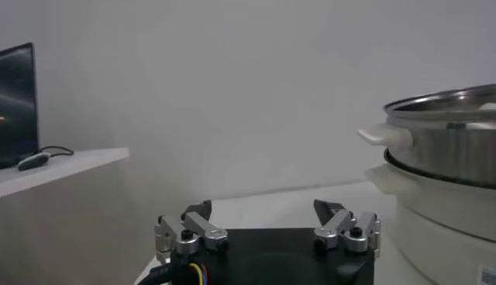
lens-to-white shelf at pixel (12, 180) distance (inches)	12.9
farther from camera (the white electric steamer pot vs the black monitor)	black monitor
